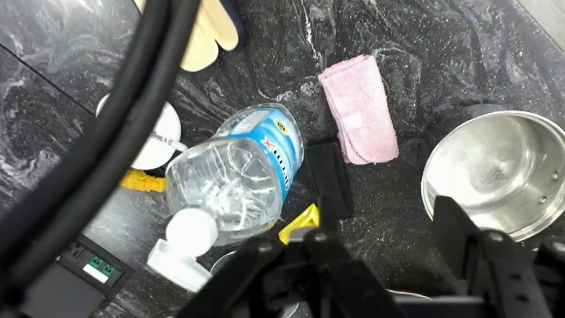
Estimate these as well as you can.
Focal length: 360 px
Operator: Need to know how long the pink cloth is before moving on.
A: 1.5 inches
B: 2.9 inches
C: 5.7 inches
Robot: C: 5.7 inches
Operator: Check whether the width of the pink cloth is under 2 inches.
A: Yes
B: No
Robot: B: No
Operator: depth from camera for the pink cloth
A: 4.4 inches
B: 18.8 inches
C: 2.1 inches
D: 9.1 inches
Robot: B: 18.8 inches
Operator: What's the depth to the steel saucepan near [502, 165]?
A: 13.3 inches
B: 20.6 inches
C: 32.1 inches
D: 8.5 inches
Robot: B: 20.6 inches
